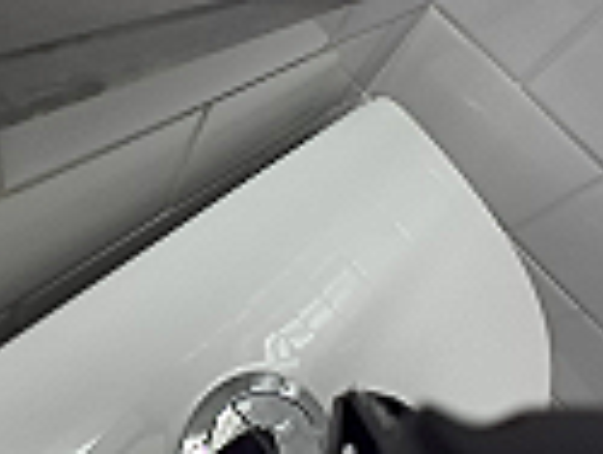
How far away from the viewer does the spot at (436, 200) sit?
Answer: around 271 mm
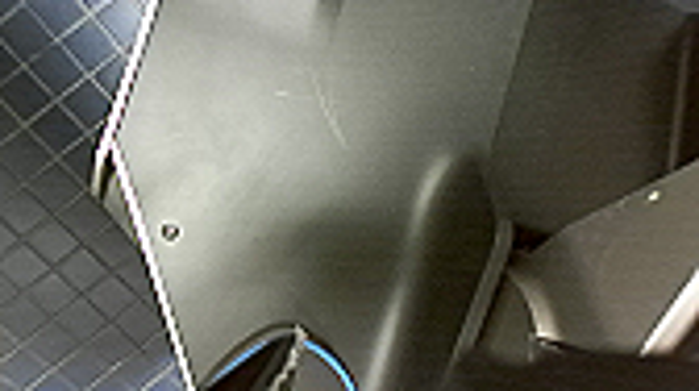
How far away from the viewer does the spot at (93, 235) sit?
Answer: around 497 mm
